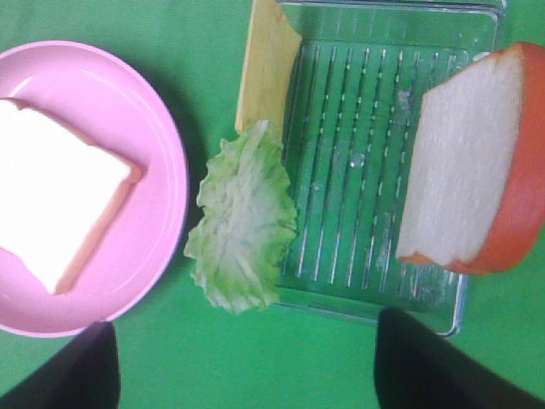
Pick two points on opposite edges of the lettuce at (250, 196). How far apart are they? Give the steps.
Actual size ≈ 11.1 cm
Edge pixels: (224, 308), (269, 121)
Size in the image = √((269 - 224)² + (308 - 121)²) = 192 px
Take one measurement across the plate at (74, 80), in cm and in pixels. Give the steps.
Actual size ≈ 20.9 cm
Edge pixels: (53, 41), (53, 336)
Size in the image = 336 - 41 = 295 px
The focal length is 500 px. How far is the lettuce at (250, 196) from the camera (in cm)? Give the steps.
Distance from the camera = focal length × actual size / size in the image = 500 × 11.1 / 192 = 28.9 cm
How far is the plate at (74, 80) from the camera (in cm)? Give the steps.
Distance from the camera = focal length × actual size / size in the image = 500 × 20.9 / 295 = 35.4 cm
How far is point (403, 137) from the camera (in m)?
0.33
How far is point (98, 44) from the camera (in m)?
0.39
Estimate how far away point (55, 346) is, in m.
0.38
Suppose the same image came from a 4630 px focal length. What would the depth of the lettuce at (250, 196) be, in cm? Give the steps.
Distance from the camera = focal length × actual size / size in the image = 4630 × 11.1 / 192 = 267.7 cm
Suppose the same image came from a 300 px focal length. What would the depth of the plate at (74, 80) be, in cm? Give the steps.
Distance from the camera = focal length × actual size / size in the image = 300 × 20.9 / 295 = 21.3 cm
